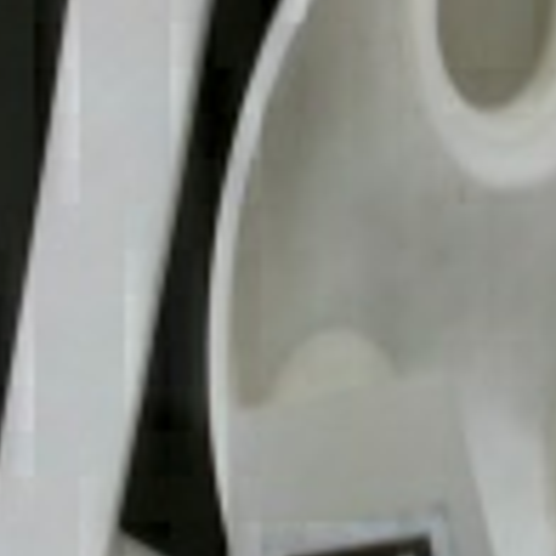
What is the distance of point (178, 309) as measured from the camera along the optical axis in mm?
180

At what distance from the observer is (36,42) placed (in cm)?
17.4

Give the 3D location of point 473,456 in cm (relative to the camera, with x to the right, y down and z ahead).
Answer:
(3.8, 2.0, 17.4)

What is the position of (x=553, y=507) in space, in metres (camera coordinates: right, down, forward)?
(0.054, 0.025, 0.175)

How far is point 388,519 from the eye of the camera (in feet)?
0.41

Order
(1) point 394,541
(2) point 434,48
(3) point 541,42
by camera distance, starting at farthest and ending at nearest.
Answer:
(3) point 541,42
(2) point 434,48
(1) point 394,541

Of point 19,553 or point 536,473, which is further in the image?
point 536,473

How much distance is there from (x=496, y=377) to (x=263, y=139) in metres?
0.05

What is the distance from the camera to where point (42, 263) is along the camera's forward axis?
0.484ft

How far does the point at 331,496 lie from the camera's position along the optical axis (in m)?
0.13

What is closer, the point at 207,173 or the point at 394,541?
the point at 394,541

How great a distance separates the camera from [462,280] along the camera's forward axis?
0.560ft

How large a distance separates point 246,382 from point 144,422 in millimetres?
25

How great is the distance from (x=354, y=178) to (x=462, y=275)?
2.3 cm

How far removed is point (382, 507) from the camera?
0.13 meters

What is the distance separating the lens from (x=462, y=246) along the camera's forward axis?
170 millimetres

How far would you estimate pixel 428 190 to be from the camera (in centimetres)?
16.9

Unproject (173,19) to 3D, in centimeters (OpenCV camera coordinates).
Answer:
(-1.7, -2.3, 14.3)

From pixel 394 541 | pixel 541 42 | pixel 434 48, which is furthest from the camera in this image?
pixel 541 42

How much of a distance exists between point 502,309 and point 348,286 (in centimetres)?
2.9

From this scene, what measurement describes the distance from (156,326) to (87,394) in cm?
3.1

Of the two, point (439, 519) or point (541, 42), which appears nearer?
point (439, 519)

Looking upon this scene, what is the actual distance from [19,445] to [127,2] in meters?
0.05
